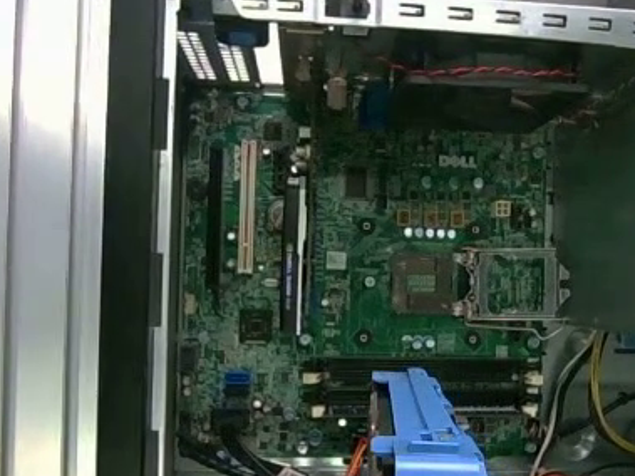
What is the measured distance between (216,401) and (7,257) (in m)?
0.171

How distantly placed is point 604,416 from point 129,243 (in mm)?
347

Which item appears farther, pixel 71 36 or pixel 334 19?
pixel 71 36

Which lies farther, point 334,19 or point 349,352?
point 349,352

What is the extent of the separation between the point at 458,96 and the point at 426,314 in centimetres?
16.8

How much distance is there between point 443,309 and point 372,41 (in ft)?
0.655

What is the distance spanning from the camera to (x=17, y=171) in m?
0.466

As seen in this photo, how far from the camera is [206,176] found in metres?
0.445

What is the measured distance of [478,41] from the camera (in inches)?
11.85

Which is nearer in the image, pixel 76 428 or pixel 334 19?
pixel 334 19

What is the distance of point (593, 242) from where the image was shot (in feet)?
1.271

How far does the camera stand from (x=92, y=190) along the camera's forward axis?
46.6cm

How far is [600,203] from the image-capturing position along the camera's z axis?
383 mm

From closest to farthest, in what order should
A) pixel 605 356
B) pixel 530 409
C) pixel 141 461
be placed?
pixel 141 461 → pixel 530 409 → pixel 605 356

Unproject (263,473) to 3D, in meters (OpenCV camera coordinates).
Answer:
(-0.030, 0.134, 0.377)

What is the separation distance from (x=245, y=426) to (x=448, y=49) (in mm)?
265

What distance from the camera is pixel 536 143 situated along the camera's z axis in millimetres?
454

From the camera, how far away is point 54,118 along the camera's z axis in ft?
1.539

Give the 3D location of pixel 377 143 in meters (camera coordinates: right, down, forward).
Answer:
(0.042, -0.064, 0.452)

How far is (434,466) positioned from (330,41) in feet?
0.809

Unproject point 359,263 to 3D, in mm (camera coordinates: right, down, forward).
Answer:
(29, 18, 447)

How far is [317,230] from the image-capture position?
1.471 feet

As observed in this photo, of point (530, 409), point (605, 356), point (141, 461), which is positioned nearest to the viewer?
point (141, 461)
